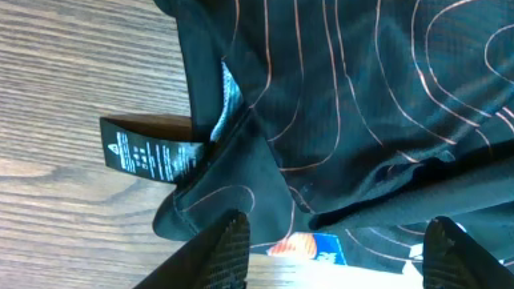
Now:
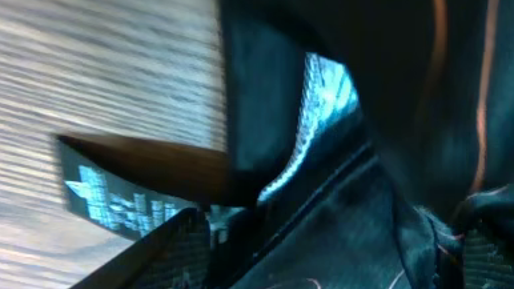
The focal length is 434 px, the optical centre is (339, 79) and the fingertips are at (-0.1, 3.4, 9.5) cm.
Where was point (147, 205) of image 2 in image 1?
[153, 149]
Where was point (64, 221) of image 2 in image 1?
[105, 175]
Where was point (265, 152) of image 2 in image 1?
[210, 114]
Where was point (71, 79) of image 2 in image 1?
[111, 84]
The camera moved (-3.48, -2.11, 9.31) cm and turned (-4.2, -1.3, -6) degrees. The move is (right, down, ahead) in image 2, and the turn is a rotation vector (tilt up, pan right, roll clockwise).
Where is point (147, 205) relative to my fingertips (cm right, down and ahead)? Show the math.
Same point in image 1: (153, 149)
Lens distortion: small
Without the rotation = (153, 149) rotated by (4.2, 1.3, 6) degrees = (161, 97)
Parallax in y = 97 - 205 = -108 px
Pixels from centre = 97 - 79 = 18 px
Depth = (focal length * move down - pixels from centre * move ahead) / parallax = (434 * (-2.11) - 18 * 9.31) / (-108) = (-915.74 - 167.58) / (-108) = -1083.32 / (-108) = 10.0 cm
Right of the camera = (x - centre x) * depth / focal length = (147 - 339) * 10.0 / 434 = -4.4 cm
Down from the camera = (y - centre y) * depth / focal length = (205 - 79) * 10.0 / 434 = 2.9 cm
Offset = (right, down, depth) - fingertips = (-4.4, 2.9, 10.0) - (-0.1, 3.4, 9.5) = (-4.3, -0.5, 0.5) cm
Between the fingers? maybe
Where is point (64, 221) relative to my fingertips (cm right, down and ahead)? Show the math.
Same point in image 1: (105, 175)
Lens distortion: small
Without the rotation = (105, 175) rotated by (4.2, 1.3, 6) degrees = (113, 117)
Parallax in y = 117 - 221 = -104 px
Pixels from centre = 117 - 79 = 38 px
Depth = (focal length * move down - pixels from centre * move ahead) / parallax = (434 * (-2.11) - 38 * 9.31) / (-104) = (-915.74 - 353.78) / (-104) = -1269.52 / (-104) = 12.2 cm
Right of the camera = (x - centre x) * depth / focal length = (64 - 339) * 12.2 / 434 = -7.7 cm
Down from the camera = (y - centre y) * depth / focal length = (221 - 79) * 12.2 / 434 = 4.0 cm
Offset = (right, down, depth) - fingertips = (-7.7, 4.0, 12.2) - (-0.1, 3.4, 9.5) = (-7.6, 0.6, 2.7) cm
Between the fingers? no
